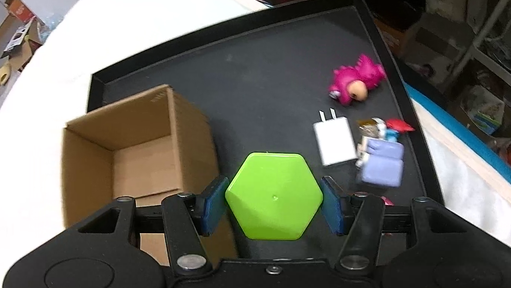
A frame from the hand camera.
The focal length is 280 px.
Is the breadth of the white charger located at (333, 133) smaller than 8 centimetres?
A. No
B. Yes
B

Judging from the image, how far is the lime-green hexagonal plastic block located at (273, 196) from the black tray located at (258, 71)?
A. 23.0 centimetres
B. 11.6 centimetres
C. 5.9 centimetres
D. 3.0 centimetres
A

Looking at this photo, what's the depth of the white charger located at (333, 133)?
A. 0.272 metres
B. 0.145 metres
A

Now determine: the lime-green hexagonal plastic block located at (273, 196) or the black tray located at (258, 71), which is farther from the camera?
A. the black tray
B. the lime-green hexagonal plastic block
A

